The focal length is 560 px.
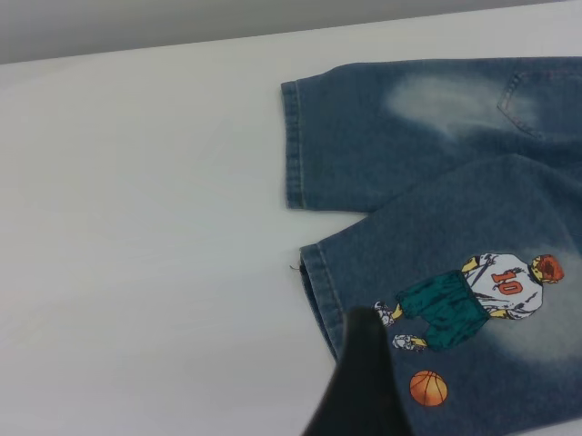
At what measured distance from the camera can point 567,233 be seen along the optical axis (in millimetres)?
504

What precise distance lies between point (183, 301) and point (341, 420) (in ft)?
1.41

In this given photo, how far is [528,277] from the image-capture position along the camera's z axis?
18.90 inches

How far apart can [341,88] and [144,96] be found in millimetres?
233

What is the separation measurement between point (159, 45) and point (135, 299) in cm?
42.8

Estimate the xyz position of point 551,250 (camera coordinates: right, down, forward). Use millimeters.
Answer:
(223, 23, 494)

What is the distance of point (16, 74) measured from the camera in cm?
69.3

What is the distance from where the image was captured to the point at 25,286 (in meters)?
0.51

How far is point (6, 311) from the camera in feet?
1.63

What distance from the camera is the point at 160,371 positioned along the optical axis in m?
0.46

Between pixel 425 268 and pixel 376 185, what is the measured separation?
104mm

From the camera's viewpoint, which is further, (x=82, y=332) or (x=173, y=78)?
(x=173, y=78)

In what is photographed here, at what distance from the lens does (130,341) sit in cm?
47.6

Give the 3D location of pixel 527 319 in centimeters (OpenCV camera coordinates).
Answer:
(19.0, 7.8, 46.2)

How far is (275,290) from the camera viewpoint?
504mm

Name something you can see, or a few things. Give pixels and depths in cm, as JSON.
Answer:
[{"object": "printed leg", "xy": [473, 300], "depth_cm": 47.1}]
